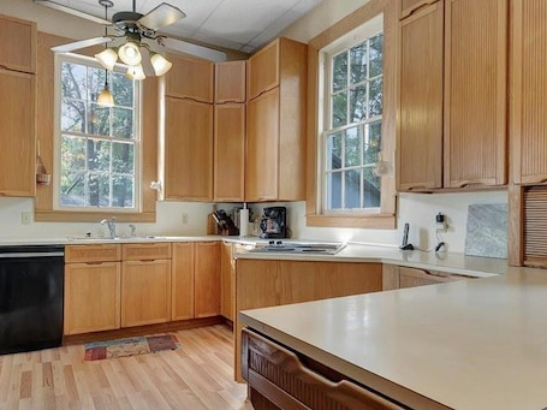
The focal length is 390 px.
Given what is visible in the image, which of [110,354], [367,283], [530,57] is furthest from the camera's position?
[110,354]

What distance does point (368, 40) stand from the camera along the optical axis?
11.4 feet

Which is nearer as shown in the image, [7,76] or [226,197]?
[7,76]

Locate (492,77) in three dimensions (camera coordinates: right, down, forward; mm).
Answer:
(1174, -683, 2096)

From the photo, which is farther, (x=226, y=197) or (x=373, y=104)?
(x=226, y=197)

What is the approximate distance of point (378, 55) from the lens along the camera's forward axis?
3.37 meters

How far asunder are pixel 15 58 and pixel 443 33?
3389mm

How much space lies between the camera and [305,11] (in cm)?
403

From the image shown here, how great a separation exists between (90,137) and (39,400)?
2592 mm

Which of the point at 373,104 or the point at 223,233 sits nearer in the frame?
the point at 373,104

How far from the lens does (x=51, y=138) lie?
3829mm

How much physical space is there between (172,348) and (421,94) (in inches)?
109

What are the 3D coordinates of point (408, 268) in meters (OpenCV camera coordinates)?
(0.77, 0.37, 2.23)

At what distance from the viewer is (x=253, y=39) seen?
4.66m

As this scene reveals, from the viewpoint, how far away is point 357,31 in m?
3.50

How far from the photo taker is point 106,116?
13.7ft

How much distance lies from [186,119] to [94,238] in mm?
1553

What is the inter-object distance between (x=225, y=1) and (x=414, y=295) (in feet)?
11.6

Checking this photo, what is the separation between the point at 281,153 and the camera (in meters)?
3.86

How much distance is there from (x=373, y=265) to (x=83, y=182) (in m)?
3.09

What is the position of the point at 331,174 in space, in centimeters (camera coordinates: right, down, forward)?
(57, -29, 384)

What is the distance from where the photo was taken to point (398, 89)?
8.78 ft

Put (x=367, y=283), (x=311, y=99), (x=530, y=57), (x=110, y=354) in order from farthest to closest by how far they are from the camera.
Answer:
(x=311, y=99), (x=110, y=354), (x=367, y=283), (x=530, y=57)
